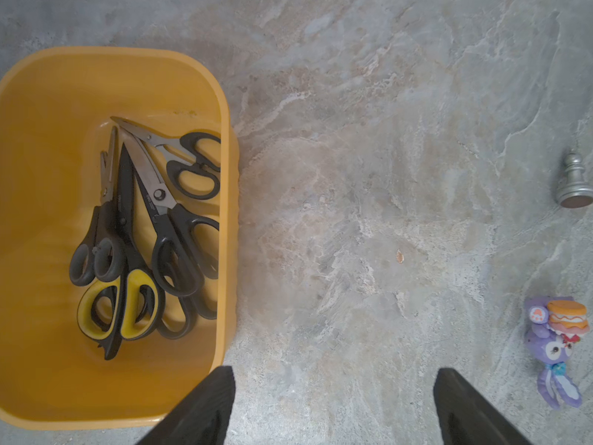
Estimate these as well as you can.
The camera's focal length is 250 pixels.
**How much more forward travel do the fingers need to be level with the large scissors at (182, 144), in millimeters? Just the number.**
189

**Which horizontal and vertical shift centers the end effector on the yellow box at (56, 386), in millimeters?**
left: 208; down: 88

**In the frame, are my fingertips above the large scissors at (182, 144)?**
no

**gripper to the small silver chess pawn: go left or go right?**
right

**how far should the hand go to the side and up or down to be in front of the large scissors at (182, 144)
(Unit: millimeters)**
left: 148; up: 54

